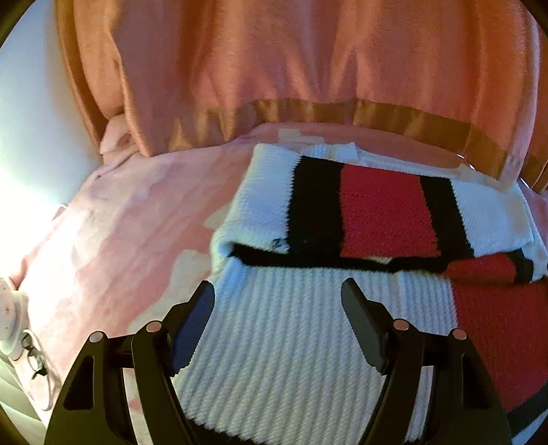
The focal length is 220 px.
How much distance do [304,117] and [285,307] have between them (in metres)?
0.325

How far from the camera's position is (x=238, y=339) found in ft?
0.495

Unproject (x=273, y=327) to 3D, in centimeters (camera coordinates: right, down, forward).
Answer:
(-0.1, 8.1, 15.6)

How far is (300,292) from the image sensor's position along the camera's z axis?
0.574ft

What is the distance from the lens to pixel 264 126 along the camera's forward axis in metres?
0.387

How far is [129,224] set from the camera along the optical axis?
0.275m

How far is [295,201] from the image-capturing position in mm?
229

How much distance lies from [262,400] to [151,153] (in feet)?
1.398

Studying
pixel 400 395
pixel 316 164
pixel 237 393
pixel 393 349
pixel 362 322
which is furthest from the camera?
pixel 316 164

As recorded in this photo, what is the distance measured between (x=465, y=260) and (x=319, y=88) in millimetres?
312

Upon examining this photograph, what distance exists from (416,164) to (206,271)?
13.52 inches

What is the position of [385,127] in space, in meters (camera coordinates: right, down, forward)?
(0.202, -0.175, 0.340)

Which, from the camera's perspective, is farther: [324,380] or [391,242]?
[391,242]

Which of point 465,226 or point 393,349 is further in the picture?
point 465,226

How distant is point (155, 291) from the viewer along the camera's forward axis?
7.92 inches

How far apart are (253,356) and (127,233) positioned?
0.793ft

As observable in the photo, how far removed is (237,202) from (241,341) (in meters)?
0.139

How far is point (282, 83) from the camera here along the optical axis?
29.5 centimetres

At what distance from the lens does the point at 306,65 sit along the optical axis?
0.264 m

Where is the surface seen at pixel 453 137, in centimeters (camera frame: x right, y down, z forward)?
(33.6, -16.1, 28.9)

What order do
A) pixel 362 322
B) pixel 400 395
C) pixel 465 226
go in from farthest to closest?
pixel 465 226, pixel 362 322, pixel 400 395

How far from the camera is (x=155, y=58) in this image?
0.225m

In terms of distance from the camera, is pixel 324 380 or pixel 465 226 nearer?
pixel 324 380
